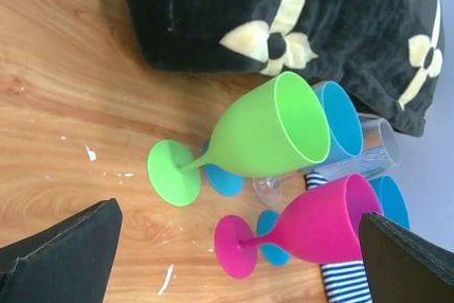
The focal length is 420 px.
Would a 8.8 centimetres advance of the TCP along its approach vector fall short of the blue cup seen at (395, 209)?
Yes.
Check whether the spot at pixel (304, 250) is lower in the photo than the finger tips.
Yes.
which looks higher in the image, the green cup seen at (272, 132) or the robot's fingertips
The green cup seen at (272, 132).
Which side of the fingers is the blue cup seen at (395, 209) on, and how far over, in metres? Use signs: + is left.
-0.181
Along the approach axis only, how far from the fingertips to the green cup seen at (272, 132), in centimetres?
14.7
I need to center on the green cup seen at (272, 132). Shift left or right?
right
